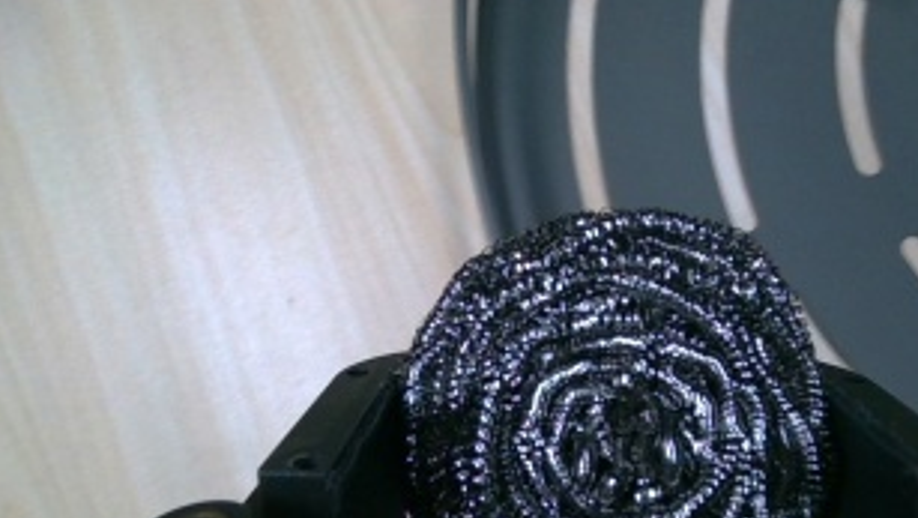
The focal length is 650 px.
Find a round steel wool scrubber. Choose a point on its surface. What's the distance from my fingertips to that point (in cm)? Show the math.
Where the fingertips would meet: at (582, 387), depth ≈ 11.2 cm
Round steel wool scrubber: at (617, 405), depth ≈ 6.5 cm
Ahead = object depth − fingertip depth = 6.5 − 11.2 = -4.7 cm
Right of the fingertips ≈ 0.0 cm
Down from the fingertips ≈ -0.1 cm
Straight-line distance = √(ahead² + right² + down²) = √((-4.7)² + 0.0² + (-0.1)²) = 4.7 cm
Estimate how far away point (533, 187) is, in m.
0.193
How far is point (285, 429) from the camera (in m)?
0.193
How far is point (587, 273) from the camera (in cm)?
6.8
